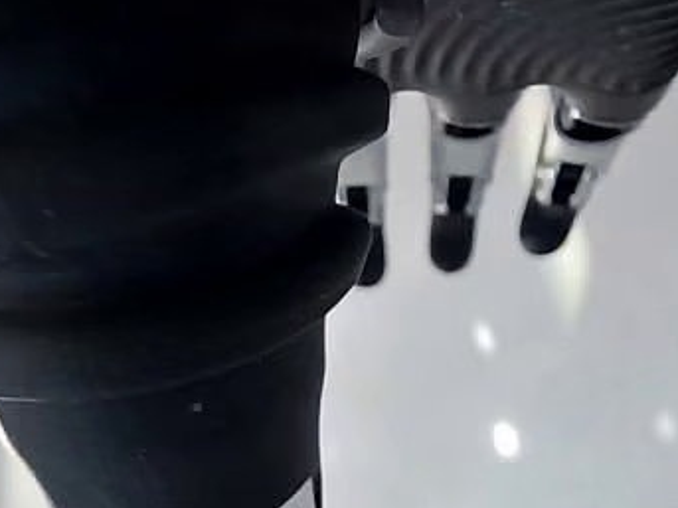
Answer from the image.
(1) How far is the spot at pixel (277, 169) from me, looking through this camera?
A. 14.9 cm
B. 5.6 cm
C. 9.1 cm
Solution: B
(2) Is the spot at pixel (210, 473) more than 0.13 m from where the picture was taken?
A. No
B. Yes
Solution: A
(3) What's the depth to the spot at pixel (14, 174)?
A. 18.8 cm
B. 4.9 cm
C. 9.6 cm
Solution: B
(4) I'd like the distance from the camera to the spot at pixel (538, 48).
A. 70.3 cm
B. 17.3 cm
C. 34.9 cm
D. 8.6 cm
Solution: D
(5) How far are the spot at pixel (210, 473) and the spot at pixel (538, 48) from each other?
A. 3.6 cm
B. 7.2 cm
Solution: B
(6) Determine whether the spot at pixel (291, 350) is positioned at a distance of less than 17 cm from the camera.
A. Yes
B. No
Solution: A
